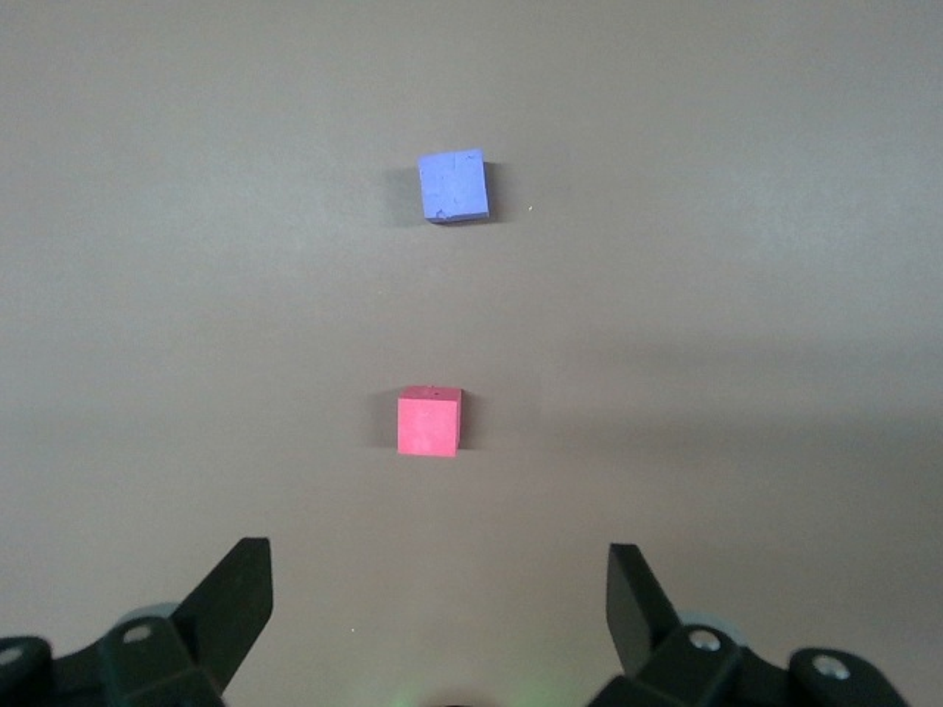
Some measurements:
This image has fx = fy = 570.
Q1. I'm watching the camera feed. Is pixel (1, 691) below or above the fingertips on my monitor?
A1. In the image, pixel (1, 691) is below the fingertips.

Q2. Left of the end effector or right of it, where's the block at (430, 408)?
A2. For alignment with the block at (430, 408), the direction of travel is left.

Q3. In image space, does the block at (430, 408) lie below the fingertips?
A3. No.

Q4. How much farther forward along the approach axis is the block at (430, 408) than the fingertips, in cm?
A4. Ignoring sideways offset, the block at (430, 408) is ahead of the fingertips along the tool axis by 40.9 centimetres.

